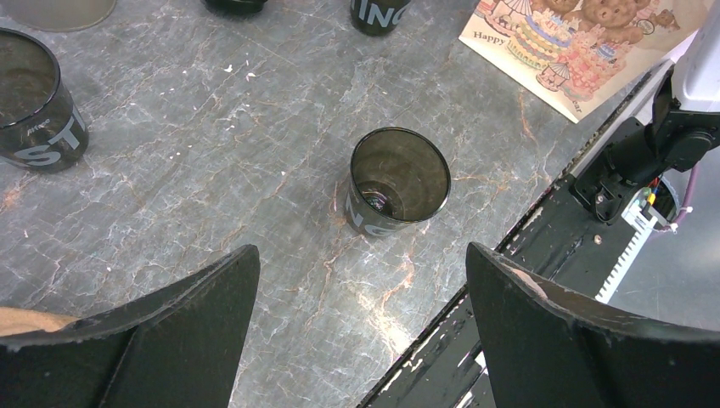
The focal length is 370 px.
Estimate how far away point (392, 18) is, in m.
0.452
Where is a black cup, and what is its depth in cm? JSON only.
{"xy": [43, 135], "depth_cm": 27.5}
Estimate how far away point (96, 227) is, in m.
0.319
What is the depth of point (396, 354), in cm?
34.4
